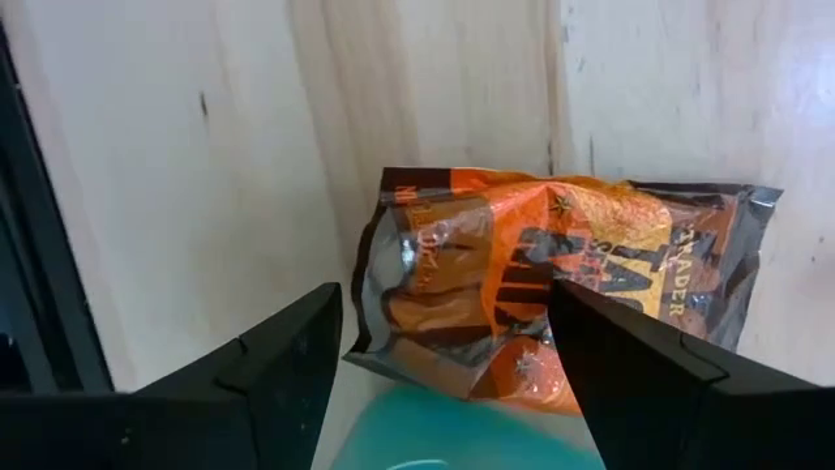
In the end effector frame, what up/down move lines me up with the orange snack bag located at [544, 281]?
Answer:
up 0.2 inches
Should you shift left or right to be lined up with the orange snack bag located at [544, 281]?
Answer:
right
